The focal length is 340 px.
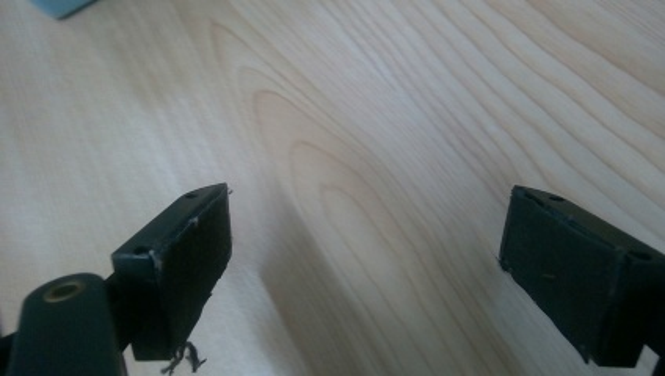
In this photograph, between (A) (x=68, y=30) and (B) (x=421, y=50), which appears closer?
(B) (x=421, y=50)

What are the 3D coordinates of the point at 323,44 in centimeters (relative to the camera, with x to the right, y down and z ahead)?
(-0.3, -6.1, 14.6)

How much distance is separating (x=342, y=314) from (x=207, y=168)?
75 millimetres

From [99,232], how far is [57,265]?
0.019 metres

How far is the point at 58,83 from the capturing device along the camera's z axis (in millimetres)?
157

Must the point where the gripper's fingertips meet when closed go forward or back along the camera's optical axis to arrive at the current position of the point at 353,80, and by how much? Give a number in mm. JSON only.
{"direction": "forward", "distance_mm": 26}

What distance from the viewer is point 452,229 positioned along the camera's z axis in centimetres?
11.5

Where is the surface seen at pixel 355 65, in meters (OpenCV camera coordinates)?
(0.010, -0.051, 0.140)

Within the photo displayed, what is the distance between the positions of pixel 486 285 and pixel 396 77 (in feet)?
0.275

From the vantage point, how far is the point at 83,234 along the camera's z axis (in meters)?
0.131

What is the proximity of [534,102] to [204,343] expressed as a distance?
144 millimetres

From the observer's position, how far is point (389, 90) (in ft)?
0.442

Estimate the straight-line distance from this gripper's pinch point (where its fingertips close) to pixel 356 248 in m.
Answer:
0.015

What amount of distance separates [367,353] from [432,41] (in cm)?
12.1

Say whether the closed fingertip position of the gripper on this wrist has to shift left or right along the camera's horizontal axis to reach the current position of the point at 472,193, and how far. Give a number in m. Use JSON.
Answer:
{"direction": "right", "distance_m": 0.040}

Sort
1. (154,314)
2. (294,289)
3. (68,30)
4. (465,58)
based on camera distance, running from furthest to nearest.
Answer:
(68,30)
(465,58)
(294,289)
(154,314)

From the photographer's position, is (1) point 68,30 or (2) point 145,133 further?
(1) point 68,30

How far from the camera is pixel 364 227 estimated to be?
11.9 cm

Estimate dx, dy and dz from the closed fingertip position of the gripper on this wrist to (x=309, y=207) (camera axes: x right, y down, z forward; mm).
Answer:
(-17, 1, 11)

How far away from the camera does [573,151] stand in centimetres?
11.8

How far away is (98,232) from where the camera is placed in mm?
130

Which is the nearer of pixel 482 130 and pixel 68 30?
pixel 482 130

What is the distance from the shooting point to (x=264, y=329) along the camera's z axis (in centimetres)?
11.2

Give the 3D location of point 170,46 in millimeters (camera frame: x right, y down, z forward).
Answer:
(-75, -65, 156)

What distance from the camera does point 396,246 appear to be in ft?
0.379

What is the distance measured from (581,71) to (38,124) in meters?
0.227

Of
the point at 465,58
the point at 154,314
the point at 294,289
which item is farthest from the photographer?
the point at 465,58
